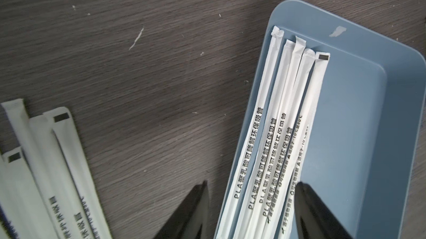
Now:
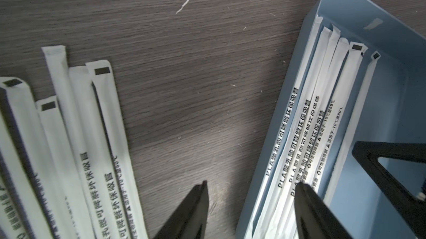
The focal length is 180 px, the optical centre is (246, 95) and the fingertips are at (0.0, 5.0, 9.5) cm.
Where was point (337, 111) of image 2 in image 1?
[305, 127]
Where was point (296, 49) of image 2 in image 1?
[258, 67]
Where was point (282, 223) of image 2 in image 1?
out of view
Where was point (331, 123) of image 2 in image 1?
[300, 139]
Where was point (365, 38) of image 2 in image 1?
[333, 45]
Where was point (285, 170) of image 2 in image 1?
[254, 191]
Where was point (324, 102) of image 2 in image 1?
[292, 119]
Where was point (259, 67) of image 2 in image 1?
[221, 90]
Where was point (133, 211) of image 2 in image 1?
out of view
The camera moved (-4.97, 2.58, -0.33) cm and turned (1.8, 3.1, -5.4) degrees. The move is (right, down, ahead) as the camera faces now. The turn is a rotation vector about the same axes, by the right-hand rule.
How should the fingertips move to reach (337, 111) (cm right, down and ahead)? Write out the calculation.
Same point in image 1: (305, 127)
Lens distortion: small
Corrected for the turn = (305, 127) rotated by (-1.8, -3.1, 5.4) degrees = (291, 137)
Parallax in x = 291 - 337 = -46 px
Pixels from centre = 291 - 246 = 45 px
Depth = (focal length × move right - pixels from centre × move ahead) / parallax = (180 × (-4.97) - 45 × (-0.33)) / (-46) = (-894.6 - (-14.85)) / (-46) = -879.75 / (-46) = 19.1 cm
Right of the camera = (x - centre x) × depth / focal length = (337 - 246) × 19.1 / 180 = 9.7 cm
Down from the camera = (y - centre y) × depth / focal length = (111 - 95) × 19.1 / 180 = 1.7 cm
Offset = (right, down, depth) - fingertips = (9.7, 1.7, 19.1) - (0.0, 5.0, 9.5) = (9.7, -3.3, 9.6) cm
Between the fingers? no
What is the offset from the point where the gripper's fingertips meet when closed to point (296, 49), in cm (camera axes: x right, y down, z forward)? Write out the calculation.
Same point in image 1: (258, 67)
Lens distortion: small
Corrected for the turn = (258, 67) rotated by (-1.8, -3.1, 5.4) degrees = (251, 74)
Parallax in x = 251 - 296 = -45 px
Pixels from centre = 251 - 246 = 5 px
Depth = (focal length × move right - pixels from centre × move ahead) / parallax = (180 × (-4.97) - 5 × (-0.33)) / (-45) = (-894.6 - (-1.65)) / (-45) = -892.95 / (-45) = 19.8 cm
Right of the camera ≈ 5.5 cm
Down from the camera ≈ -4.8 cm
Offset = (right, down, depth) - fingertips = (5.5, -4.8, 19.8) - (0.0, 5.0, 9.5) = (5.5, -9.8, 10.3) cm
Between the fingers? no
